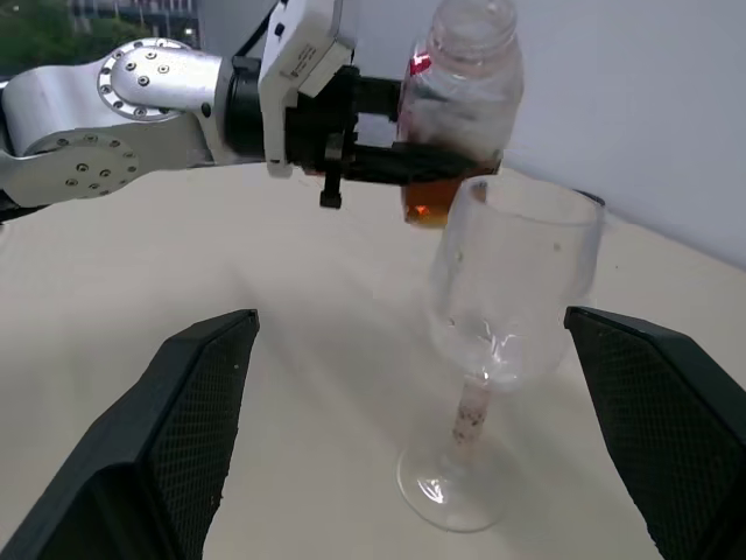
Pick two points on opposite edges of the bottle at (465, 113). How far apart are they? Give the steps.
Actual size: about 6.5 cm
Opposite edges: (400, 113), (515, 113)
Size in the image = 515 - 400 = 115 px
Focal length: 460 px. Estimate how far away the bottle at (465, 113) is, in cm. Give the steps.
Depth = focal length * actual size / size in the image = 460 * 6.5 / 115 = 26.0 cm
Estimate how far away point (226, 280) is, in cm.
43.7
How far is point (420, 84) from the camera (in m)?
0.251
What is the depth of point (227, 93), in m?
0.263
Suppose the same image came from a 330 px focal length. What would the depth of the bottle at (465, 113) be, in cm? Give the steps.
Depth = focal length * actual size / size in the image = 330 * 6.5 / 115 = 18.7 cm
